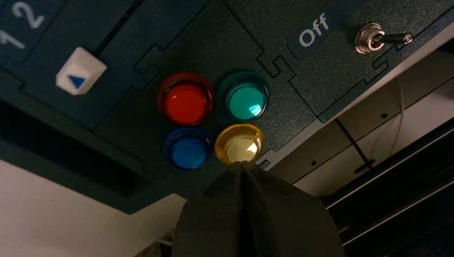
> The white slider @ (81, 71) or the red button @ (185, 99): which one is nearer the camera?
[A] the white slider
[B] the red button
A
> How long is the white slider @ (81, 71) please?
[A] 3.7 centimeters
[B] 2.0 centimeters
B
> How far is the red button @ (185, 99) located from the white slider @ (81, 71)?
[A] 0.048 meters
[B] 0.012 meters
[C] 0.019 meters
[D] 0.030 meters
A
